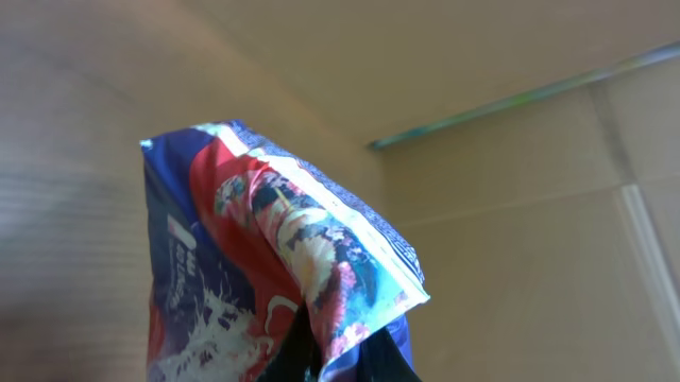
The straight-line distance between the crumpled bag at x=244, y=277 and the spot at pixel x=315, y=109 is 54 centimeters.
The estimated depth of the crumpled bag at x=244, y=277 from the camera is 10 centimeters.
Along the viewing axis, the spot at pixel x=523, y=166 lies beyond the spot at pixel x=372, y=19 by 17 centimeters.
The spot at pixel x=278, y=52 lies at roughly 53 centimeters from the camera.
The spot at pixel x=315, y=109 sits 62 centimeters from the camera.
From the viewpoint of this photo, the spot at pixel x=261, y=54 is 52 centimeters away.
